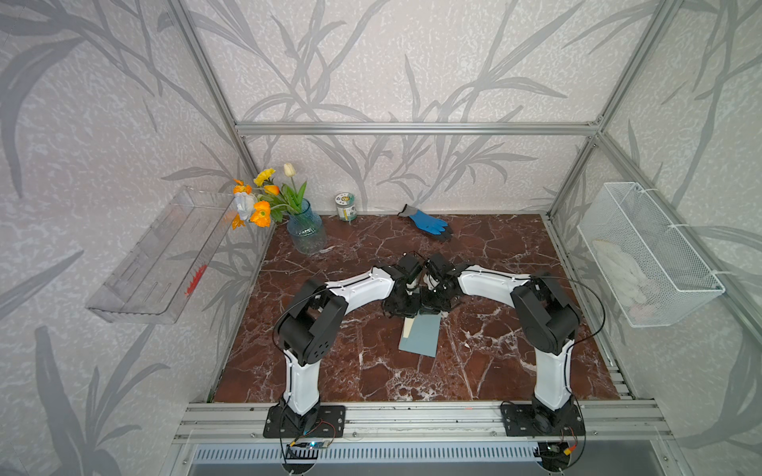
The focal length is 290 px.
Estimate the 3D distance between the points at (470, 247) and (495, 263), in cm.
10.8
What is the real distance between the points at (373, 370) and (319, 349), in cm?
38.9
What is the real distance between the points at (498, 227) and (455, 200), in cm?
20.7
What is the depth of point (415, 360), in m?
0.86
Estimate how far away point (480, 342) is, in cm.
88.9
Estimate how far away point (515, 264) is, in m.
1.07
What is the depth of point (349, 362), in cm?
85.2
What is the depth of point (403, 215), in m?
1.21
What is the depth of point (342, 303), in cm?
51.0
